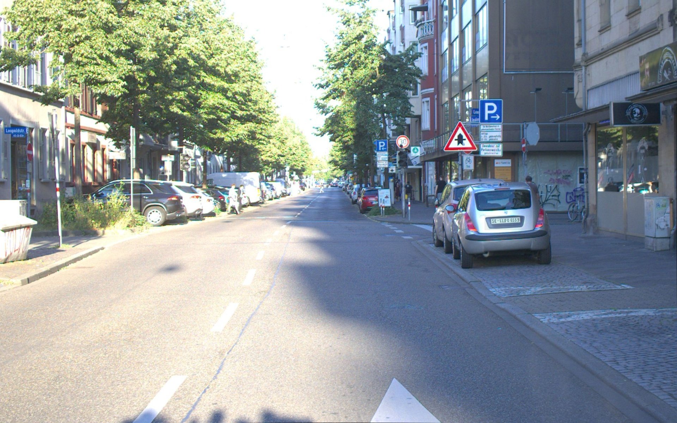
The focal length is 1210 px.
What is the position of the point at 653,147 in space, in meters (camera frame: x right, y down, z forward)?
(7.27, -1.35, 27.65)

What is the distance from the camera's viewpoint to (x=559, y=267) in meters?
21.9

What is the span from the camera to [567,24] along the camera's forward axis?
5163cm

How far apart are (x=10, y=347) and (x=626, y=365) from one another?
569 centimetres

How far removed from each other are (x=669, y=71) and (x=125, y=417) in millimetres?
15415

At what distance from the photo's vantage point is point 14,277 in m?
19.2

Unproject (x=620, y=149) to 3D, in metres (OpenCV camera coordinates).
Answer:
(7.00, -1.42, 29.78)

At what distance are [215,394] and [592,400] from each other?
9.11 ft

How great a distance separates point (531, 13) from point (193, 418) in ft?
150

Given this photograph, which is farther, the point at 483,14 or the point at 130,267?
the point at 483,14

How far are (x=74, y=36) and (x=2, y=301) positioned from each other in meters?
23.4

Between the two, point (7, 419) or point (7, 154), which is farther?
point (7, 154)

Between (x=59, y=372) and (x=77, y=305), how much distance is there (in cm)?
574

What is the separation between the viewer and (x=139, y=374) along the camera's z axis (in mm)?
9812

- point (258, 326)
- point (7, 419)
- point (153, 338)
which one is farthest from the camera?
point (258, 326)

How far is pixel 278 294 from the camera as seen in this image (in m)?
17.3

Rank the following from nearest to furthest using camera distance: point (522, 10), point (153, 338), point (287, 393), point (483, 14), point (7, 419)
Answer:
point (7, 419), point (287, 393), point (153, 338), point (522, 10), point (483, 14)

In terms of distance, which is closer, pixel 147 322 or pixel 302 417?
pixel 302 417

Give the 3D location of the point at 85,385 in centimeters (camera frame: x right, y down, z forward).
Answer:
(-195, 137, 939)

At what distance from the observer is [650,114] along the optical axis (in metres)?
23.8

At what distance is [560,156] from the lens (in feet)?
170

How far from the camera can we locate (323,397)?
29.0 ft

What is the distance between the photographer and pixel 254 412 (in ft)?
27.5
